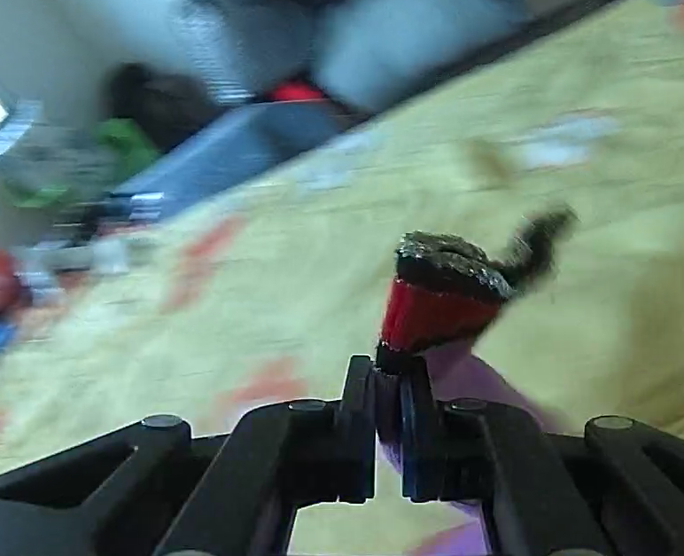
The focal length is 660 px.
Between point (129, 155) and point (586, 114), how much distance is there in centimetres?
258.9

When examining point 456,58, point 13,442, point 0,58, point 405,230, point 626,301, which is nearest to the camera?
point 626,301

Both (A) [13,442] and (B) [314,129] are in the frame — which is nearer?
(A) [13,442]

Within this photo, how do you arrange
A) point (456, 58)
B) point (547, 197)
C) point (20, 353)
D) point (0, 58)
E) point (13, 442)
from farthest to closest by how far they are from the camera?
point (0, 58), point (456, 58), point (20, 353), point (13, 442), point (547, 197)

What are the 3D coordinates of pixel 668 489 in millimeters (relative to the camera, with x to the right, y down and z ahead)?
(38, 26, 69)

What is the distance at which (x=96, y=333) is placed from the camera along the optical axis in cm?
79.2

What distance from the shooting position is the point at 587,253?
1.024 ft

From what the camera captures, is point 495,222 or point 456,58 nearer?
point 495,222

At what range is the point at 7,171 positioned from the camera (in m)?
2.49

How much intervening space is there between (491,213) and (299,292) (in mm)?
172

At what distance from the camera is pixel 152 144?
108.76 inches

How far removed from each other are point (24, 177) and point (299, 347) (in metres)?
2.45

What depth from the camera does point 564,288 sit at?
30.8 centimetres

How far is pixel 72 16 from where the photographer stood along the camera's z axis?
2.95 meters

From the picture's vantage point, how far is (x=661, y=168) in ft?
1.02

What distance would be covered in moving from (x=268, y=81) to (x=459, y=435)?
1956 mm

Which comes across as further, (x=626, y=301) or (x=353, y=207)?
(x=353, y=207)

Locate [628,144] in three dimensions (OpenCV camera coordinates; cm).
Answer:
(16.1, -7.3, 34.5)

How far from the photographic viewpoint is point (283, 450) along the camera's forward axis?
0.09m

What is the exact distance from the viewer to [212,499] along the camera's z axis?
2.86 inches

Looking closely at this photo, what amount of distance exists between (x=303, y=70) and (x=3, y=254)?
104.7 cm

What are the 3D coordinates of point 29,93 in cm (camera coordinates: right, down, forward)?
(-145.3, -81.5, 273.9)

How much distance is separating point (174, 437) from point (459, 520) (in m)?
0.20
